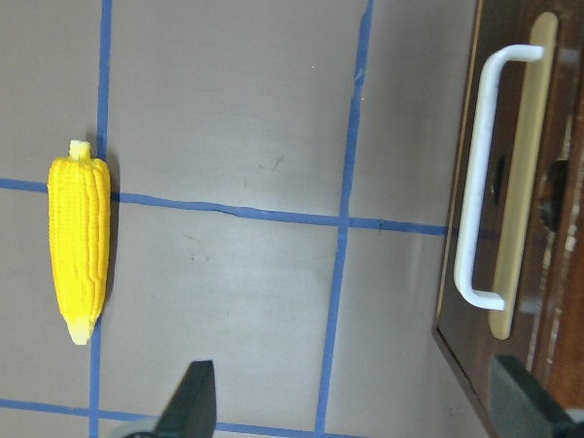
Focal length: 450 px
my fingertips and the white handle, less than 10 centimeters apart?
Answer:
no
